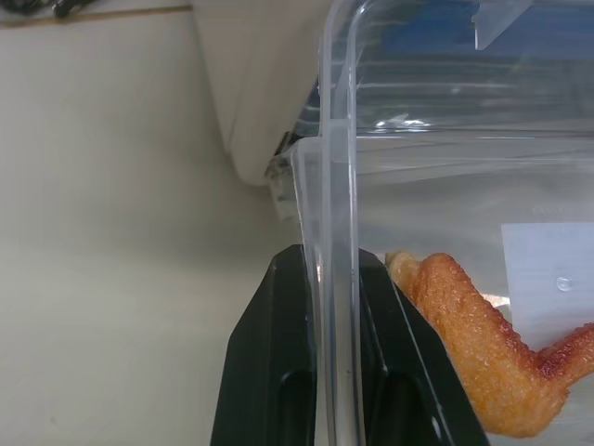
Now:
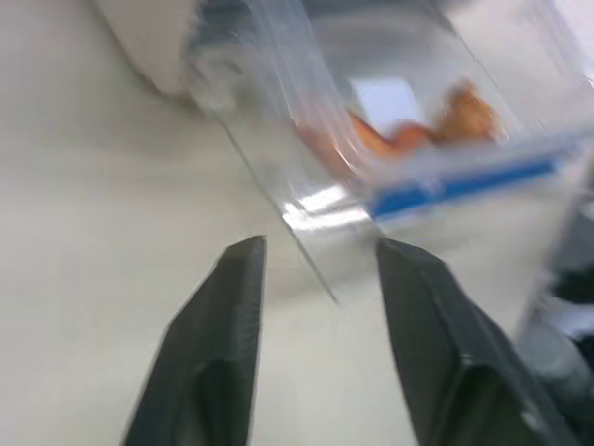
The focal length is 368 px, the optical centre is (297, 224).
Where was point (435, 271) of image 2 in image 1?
on the gripper
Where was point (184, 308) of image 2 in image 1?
on the gripper
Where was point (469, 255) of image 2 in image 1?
out of view
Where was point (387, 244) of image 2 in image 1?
on the gripper
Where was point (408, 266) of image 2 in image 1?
on the gripper
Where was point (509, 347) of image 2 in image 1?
on the gripper
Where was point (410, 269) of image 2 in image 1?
on the gripper
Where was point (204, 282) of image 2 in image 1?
on the gripper
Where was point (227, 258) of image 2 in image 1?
on the gripper
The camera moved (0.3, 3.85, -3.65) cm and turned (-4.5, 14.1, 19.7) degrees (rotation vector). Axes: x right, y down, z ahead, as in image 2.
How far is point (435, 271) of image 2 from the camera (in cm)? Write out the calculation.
Match in image 1: it moves with the camera, so can't triangulate
Depth by eye ≈ 7.4 cm
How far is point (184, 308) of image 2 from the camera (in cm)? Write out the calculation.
Match in image 1: it moves with the camera, so can't triangulate
Depth by eye ≈ 7.1 cm
